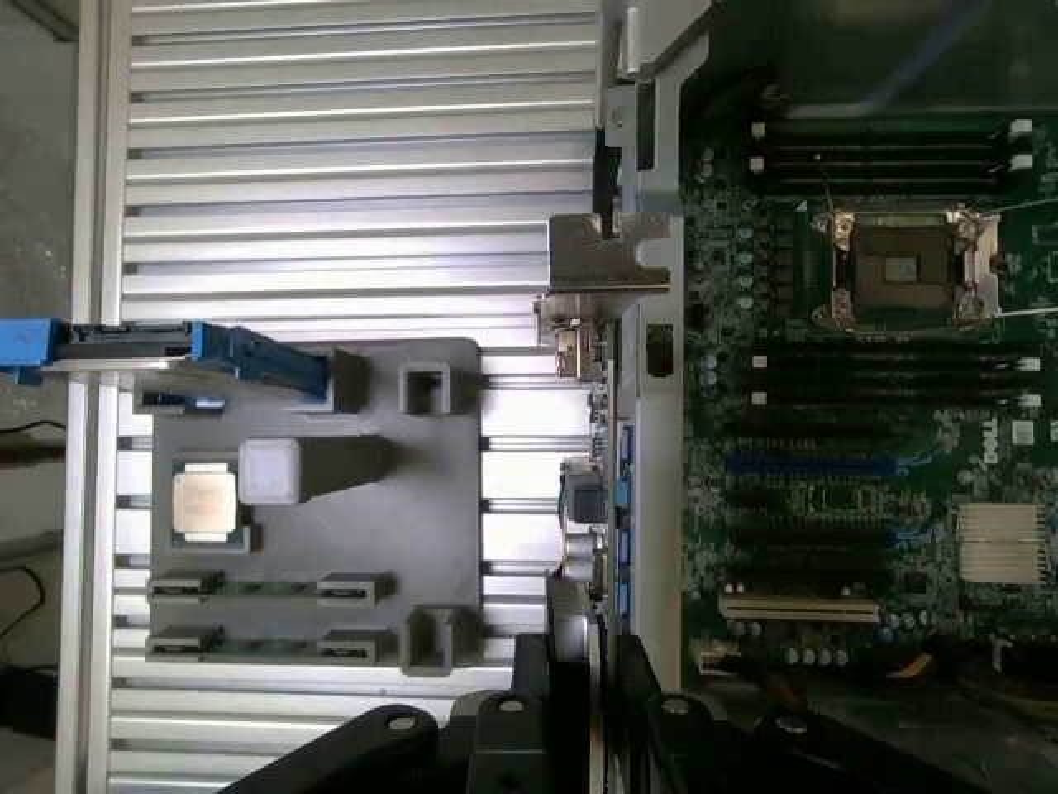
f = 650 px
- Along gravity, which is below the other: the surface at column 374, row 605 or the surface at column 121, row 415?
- The surface at column 121, row 415
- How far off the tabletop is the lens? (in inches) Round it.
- About 16 inches
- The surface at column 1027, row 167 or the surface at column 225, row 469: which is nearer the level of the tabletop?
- The surface at column 225, row 469
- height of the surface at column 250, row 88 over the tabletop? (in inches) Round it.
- About 0 inches
